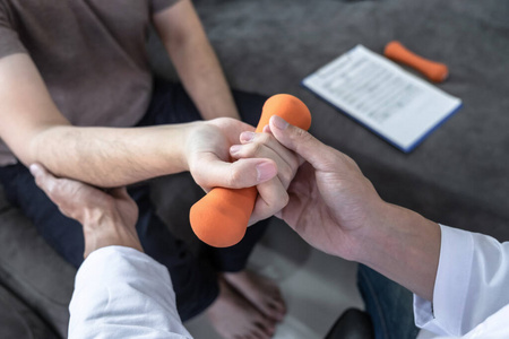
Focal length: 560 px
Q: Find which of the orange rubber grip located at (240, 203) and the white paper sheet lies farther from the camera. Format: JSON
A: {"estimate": "white paper sheet"}
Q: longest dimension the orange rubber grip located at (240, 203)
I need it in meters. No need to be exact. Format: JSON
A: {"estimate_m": 0.18}
